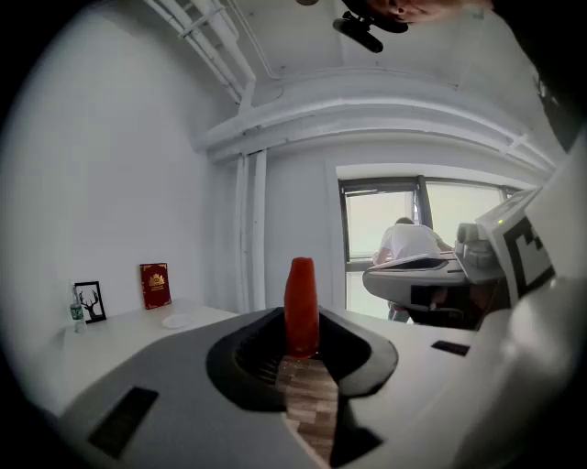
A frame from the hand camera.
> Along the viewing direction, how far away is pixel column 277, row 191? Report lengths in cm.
It's roughly 121.1 centimetres from the lens.
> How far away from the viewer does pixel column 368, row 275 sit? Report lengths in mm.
Roughly 129 millimetres.
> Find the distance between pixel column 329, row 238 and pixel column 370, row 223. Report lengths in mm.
The distance is about 520 millimetres.
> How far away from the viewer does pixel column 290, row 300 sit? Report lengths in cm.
About 9.0 centimetres from the camera.
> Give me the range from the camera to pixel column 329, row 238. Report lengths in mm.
About 1068 millimetres from the camera.
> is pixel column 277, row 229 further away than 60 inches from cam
no
